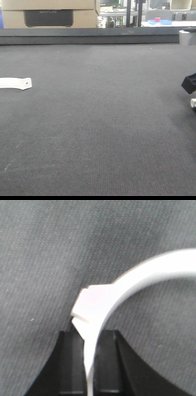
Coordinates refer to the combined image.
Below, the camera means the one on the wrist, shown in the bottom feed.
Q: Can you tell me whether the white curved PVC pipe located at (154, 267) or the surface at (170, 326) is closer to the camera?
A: The white curved PVC pipe located at (154, 267)
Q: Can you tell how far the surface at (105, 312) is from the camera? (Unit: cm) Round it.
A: 11 cm
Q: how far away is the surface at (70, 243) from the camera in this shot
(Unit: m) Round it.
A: 0.14 m
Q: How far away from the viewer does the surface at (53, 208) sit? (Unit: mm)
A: 145 mm
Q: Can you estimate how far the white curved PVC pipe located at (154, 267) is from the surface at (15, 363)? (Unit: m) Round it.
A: 0.11 m
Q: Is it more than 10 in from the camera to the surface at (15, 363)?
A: No
